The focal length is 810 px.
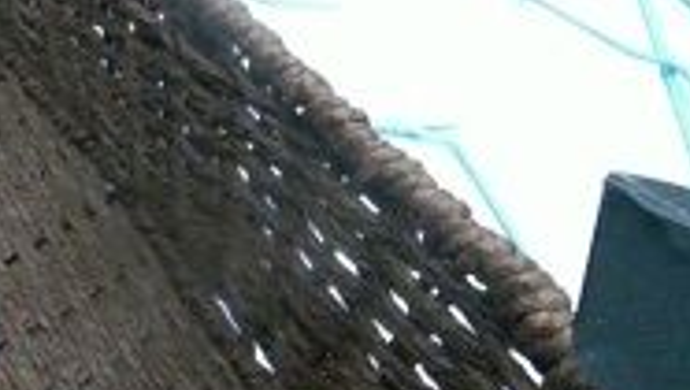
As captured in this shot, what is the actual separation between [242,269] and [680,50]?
263 mm

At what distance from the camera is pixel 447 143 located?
0.332m

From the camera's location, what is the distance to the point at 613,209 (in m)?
0.103

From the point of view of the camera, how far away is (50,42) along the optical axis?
0.263 m

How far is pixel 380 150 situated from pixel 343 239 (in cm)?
2.7

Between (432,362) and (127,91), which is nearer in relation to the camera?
(432,362)

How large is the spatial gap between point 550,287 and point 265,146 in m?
0.072

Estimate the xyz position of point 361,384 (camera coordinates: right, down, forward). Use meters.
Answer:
(0.004, 0.046, 0.195)

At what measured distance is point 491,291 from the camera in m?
0.143

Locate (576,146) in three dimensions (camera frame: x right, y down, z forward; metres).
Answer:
(0.092, -0.018, 0.345)

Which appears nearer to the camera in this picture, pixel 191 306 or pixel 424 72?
pixel 191 306

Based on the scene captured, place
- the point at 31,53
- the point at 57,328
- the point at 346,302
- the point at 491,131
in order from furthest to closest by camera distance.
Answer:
the point at 491,131, the point at 31,53, the point at 57,328, the point at 346,302

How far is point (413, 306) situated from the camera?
16.3cm

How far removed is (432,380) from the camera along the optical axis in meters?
0.170

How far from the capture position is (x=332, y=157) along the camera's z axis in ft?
0.537

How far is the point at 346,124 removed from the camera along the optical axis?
0.518ft

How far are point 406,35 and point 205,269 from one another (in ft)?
0.561

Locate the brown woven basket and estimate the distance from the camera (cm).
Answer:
(324, 310), 19.3 cm
